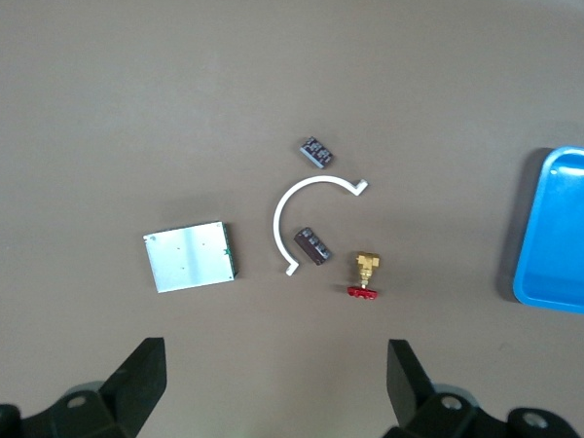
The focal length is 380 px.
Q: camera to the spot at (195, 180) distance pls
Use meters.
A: 0.634 m.
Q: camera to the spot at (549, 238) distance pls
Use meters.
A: 0.625 m.
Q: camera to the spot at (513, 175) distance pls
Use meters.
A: 0.614 m.
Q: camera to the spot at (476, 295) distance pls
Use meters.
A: 0.647 m.
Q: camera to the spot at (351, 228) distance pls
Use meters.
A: 0.637 m.
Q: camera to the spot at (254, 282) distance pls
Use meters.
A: 0.658 m.
